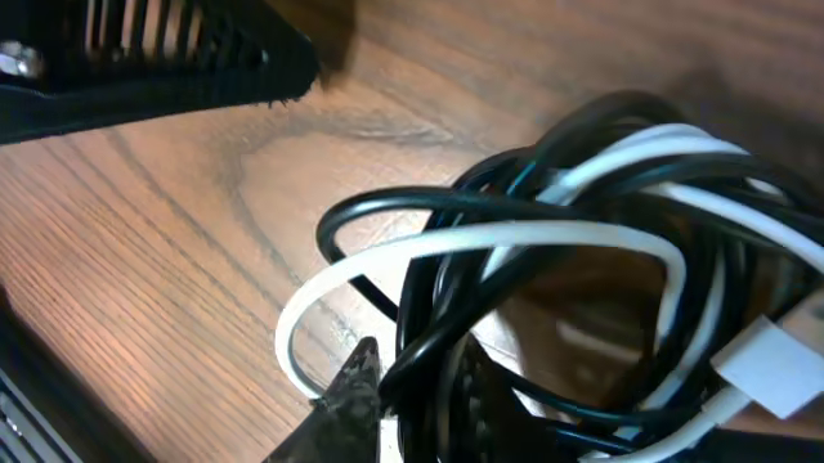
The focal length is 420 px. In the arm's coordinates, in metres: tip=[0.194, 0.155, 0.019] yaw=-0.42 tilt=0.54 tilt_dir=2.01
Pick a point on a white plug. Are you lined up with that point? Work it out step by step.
White plug: pixel (773, 360)
Where the gripper would land: (452, 339)
Offset right in the image ~ 0.069 m
Offset up in the image ~ 0.013 m, after correcting for the viewing angle (in raw pixels, the point is below the landing spot)
Image right, in the arm's axes = (cos(yaw), sin(yaw)) = (cos(-0.42), sin(-0.42)) = (0.913, -0.408)
Image up, in the arm's axes = (-sin(yaw), cos(yaw)) = (0.408, 0.913)
Move = offset right * image right + offset up * image up = 0.069 * (0.913, -0.408) + 0.013 * (0.408, 0.913) = (0.068, -0.016) m
Target = tip + move = (0.194, 0.155) + (0.068, -0.016) = (0.262, 0.139) m
Length of the move = sqrt(0.068**2 + (-0.016)**2) = 0.070 m
Lined up (within 0.02 m)? 0.070 >= 0.02, so no
